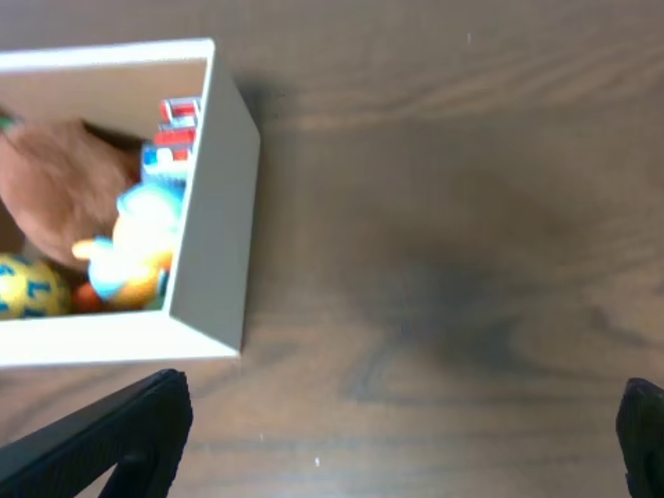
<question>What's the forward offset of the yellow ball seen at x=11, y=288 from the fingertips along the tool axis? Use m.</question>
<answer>0.16 m</answer>
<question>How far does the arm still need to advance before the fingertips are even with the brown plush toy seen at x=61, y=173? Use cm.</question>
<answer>20 cm</answer>
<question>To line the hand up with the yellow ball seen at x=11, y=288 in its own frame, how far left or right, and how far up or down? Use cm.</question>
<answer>23 cm left / 6 cm down</answer>
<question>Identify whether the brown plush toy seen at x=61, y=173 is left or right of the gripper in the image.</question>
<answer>Left</answer>
